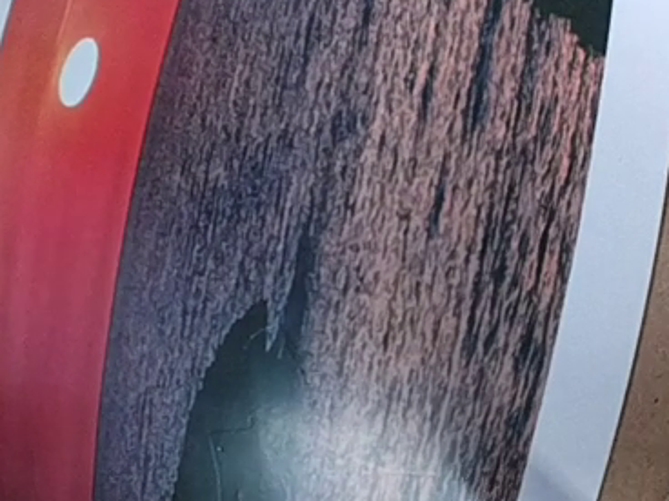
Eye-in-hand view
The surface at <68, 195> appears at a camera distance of 0.21 metres.
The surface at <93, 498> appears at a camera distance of 0.19 metres.
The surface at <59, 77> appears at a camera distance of 0.22 metres.
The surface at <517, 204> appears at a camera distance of 0.12 metres.
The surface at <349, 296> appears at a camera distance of 0.14 metres.
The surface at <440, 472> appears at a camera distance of 0.13 metres.
